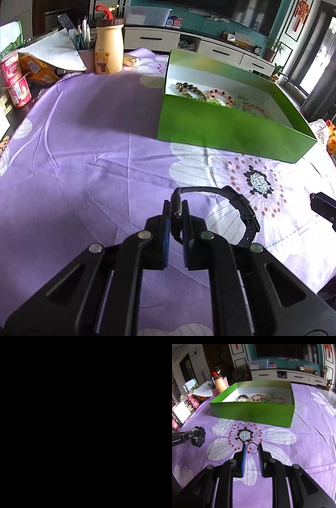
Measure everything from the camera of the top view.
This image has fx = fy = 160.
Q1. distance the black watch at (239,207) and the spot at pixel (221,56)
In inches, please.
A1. Straight line: 80.5 in.

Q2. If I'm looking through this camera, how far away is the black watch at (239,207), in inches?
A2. That's 4.4 in.

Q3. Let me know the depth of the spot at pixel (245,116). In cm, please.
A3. It's roughly 16.8 cm from the lens.

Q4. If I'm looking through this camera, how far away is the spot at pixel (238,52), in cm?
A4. Around 142.6 cm.

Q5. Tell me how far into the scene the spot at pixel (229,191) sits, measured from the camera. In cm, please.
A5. Its depth is about 12.4 cm.

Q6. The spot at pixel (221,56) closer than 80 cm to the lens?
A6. No

